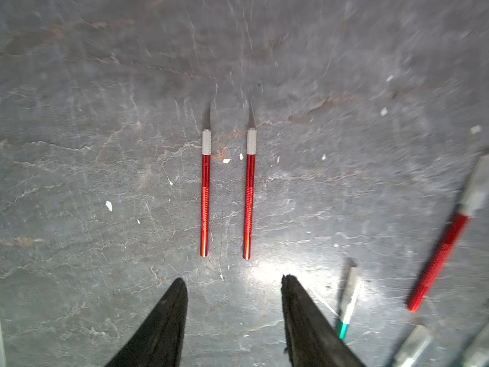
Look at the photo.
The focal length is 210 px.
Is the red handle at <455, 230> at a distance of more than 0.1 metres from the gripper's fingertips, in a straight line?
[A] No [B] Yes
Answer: B
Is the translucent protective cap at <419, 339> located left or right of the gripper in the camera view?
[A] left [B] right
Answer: B
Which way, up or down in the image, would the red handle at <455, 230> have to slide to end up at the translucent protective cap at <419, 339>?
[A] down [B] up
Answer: A
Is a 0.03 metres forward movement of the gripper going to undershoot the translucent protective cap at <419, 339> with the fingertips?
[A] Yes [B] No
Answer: A
